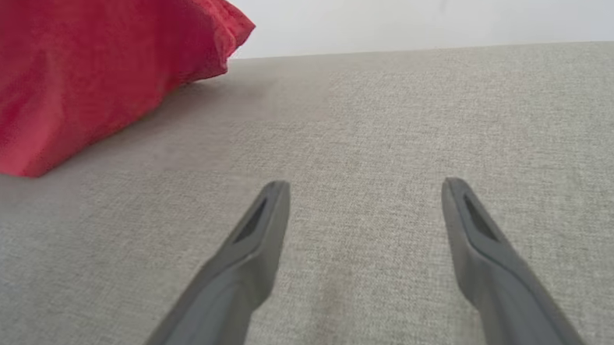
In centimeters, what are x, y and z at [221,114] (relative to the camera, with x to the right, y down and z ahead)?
(-5.8, -4.1, 28.6)

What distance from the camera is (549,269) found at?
124 mm

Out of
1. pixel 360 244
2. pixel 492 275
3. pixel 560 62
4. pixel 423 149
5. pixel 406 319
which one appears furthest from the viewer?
pixel 560 62

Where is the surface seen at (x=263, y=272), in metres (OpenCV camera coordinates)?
(-0.009, 0.023, 0.090)

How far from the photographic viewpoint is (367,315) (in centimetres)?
13.3

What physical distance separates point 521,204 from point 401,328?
0.246 ft

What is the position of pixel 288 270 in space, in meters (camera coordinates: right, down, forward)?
(-0.007, 0.039, 0.157)

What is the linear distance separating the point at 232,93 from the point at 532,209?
0.778 ft

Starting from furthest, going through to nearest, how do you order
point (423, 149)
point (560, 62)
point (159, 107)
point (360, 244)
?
point (159, 107)
point (560, 62)
point (423, 149)
point (360, 244)

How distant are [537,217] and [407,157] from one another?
0.072 meters

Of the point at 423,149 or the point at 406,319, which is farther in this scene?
the point at 423,149

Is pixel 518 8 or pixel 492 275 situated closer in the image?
pixel 492 275

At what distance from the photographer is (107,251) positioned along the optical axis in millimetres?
196

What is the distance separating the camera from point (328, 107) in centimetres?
26.2

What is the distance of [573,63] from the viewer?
242mm

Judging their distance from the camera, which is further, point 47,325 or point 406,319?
point 47,325

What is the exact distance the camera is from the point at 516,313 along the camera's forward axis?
2.54 inches

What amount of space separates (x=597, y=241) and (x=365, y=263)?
0.293 ft

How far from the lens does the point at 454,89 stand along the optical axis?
9.62 inches

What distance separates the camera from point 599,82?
0.692 ft

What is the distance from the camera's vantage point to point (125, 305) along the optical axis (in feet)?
0.548

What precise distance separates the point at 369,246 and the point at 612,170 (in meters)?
0.114

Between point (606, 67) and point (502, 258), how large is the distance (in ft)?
0.770
